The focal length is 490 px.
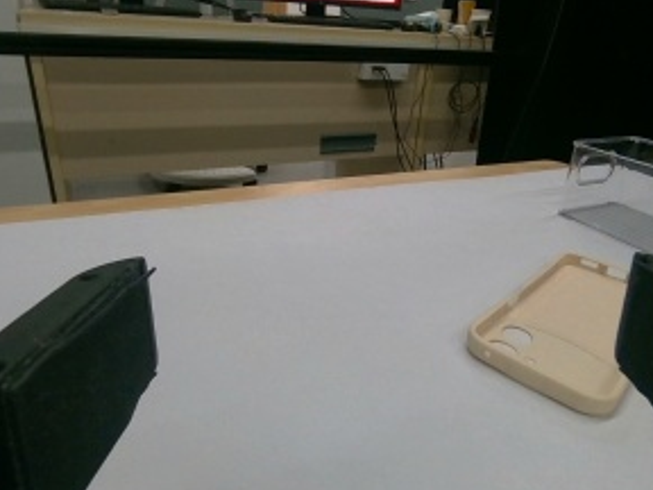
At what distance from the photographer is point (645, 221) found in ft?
1.373

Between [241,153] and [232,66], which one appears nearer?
[232,66]

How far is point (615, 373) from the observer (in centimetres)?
26.6

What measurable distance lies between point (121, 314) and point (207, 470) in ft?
0.471

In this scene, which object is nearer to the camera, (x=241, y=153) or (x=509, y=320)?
(x=509, y=320)

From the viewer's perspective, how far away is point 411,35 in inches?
59.91

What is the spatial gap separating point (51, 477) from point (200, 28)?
1.406 metres

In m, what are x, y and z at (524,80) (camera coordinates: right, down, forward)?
(0.579, -0.480, 1.422)

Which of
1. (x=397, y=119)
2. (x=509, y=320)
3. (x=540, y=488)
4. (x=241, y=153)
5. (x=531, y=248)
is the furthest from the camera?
(x=397, y=119)

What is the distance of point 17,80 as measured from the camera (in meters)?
1.192

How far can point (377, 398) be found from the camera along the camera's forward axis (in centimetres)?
24.0

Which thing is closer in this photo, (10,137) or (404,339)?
(404,339)

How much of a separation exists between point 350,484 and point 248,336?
0.357 feet

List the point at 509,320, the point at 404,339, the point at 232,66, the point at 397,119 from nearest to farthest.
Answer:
the point at 404,339 < the point at 509,320 < the point at 232,66 < the point at 397,119

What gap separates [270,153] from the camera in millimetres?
1578

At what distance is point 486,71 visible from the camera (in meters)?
1.722

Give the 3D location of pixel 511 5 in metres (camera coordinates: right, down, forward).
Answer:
(0.531, -0.689, 1.399)

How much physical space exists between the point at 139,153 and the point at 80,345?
145.9 centimetres

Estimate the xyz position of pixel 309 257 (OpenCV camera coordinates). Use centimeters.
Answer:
(-1.3, 0.9, 37.3)

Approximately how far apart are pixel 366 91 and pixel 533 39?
20.53 inches

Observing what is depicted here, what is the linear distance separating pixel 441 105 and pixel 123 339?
1.783m

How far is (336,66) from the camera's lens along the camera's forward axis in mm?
1535

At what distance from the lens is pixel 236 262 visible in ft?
1.186
